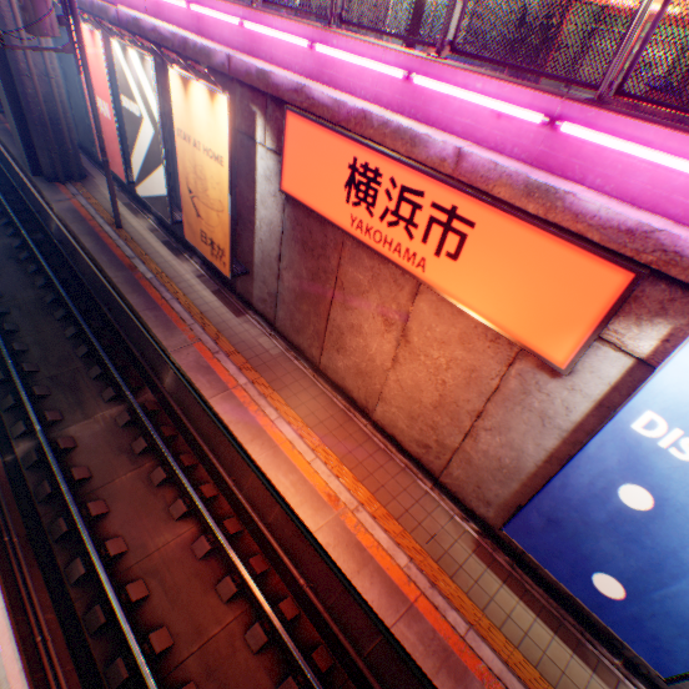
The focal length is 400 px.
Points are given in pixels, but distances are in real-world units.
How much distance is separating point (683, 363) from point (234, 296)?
10902 mm

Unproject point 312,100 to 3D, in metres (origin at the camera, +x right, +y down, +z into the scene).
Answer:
(-0.58, -4.33, 7.24)

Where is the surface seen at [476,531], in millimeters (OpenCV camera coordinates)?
(2646, 3778, 8062)

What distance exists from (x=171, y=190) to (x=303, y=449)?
10.1 metres

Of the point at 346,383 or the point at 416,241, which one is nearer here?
the point at 416,241

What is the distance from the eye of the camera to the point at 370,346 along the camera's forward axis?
8.72 m

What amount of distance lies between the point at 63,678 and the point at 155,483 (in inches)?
142

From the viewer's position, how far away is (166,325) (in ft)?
36.6

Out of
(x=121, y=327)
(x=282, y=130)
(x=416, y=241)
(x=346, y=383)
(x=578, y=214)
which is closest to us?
(x=578, y=214)

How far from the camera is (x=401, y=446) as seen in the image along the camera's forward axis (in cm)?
912

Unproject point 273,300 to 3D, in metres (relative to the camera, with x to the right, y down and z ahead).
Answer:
(-1.97, -1.21, 11.02)

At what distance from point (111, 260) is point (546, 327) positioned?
13.1 metres

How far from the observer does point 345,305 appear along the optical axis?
890cm

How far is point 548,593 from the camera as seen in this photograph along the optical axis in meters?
7.33

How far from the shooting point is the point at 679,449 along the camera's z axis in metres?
4.50

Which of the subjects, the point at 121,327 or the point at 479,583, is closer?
the point at 479,583

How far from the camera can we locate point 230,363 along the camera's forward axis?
34.2ft

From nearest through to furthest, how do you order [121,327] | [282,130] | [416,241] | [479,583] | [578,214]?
1. [578,214]
2. [416,241]
3. [479,583]
4. [282,130]
5. [121,327]

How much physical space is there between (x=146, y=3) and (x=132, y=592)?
48.0 ft

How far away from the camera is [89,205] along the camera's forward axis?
15.5 m

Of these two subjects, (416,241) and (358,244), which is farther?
(358,244)

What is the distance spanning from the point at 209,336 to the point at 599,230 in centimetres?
931

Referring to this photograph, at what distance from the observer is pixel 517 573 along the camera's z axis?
25.1ft
